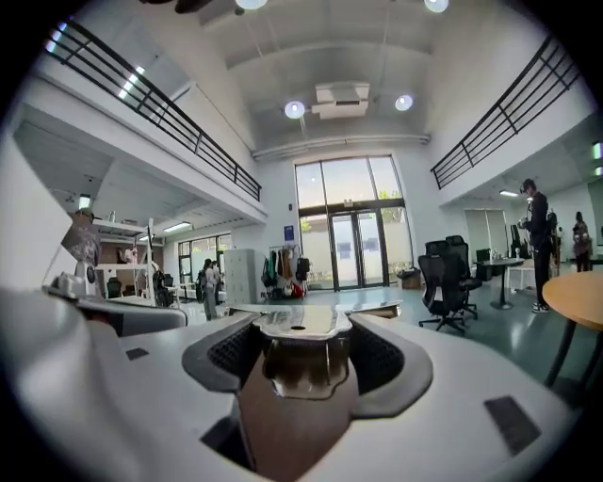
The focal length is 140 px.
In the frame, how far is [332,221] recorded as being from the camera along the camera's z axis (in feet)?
14.278

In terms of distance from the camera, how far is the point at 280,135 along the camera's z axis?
4.250 meters

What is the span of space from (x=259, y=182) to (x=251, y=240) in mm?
2023

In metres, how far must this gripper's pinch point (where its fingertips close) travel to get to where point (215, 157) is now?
3.642

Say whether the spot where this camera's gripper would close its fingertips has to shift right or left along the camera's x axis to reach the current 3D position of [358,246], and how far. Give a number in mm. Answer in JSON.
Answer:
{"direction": "right", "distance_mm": 1635}

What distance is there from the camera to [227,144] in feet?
9.562

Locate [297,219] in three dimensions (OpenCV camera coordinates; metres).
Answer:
(-0.243, -0.724, 4.200)

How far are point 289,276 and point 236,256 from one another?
5.617 feet

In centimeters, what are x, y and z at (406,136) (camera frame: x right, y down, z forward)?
(331.9, -351.4, 337.1)

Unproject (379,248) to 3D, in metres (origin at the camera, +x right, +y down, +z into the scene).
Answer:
(2.272, 0.130, 4.056)

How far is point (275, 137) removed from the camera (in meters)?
4.269

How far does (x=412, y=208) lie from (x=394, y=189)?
0.872 m

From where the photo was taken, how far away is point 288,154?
428.1 cm

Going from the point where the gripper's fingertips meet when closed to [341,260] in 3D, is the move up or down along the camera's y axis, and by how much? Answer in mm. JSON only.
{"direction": "down", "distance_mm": 454}

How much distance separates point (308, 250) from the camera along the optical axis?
4416 mm

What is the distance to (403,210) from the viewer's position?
394.1 centimetres

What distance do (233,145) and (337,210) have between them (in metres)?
3.594

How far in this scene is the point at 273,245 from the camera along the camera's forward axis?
422.5 centimetres

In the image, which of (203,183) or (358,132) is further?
(358,132)

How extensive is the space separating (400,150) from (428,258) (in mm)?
4588

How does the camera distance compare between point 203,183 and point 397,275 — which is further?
point 397,275

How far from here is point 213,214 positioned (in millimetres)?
3621

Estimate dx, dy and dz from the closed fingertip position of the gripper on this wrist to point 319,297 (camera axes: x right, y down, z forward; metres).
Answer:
(0.406, 1.436, 3.616)

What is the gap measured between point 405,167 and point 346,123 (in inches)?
97.15

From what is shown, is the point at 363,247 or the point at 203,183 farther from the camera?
the point at 363,247
